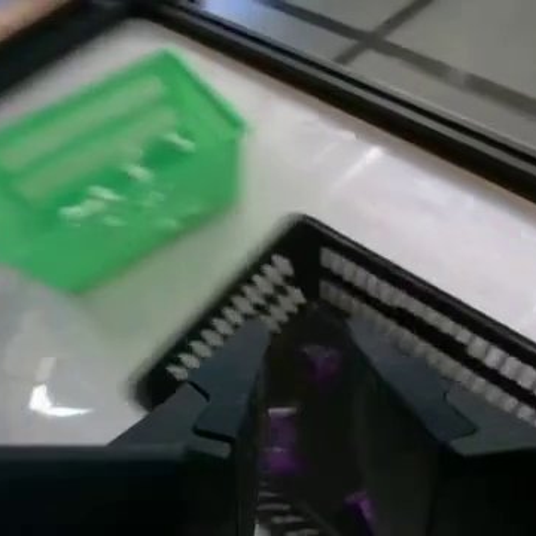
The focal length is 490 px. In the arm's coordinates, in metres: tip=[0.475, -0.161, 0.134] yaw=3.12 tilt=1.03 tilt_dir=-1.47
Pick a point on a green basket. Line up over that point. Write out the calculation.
Green basket: pixel (97, 177)
Spot straight below the gripper: (350, 481)
Gap right in the image ≈ -0.154 m
Gap up in the image ≈ 0.201 m
Image right, in the arm's axes = (cos(yaw), sin(yaw)) = (cos(3.12), sin(3.12)) = (-1.000, 0.022)
Image up, in the arm's axes = (-sin(yaw), cos(yaw)) = (-0.022, -1.000)
Move = gap right · image right + gap up · image up = -0.154 · (-1.000, 0.022) + 0.201 · (-0.022, -1.000) = (0.150, -0.204) m
Goal = tip + move = (0.475, -0.161) + (0.150, -0.204) = (0.625, -0.365) m
Distance to move = √(0.150² + (-0.204)²) = 0.253 m
Lined up before the move (within 0.02 m)? 0.253 ≥ 0.02, so no
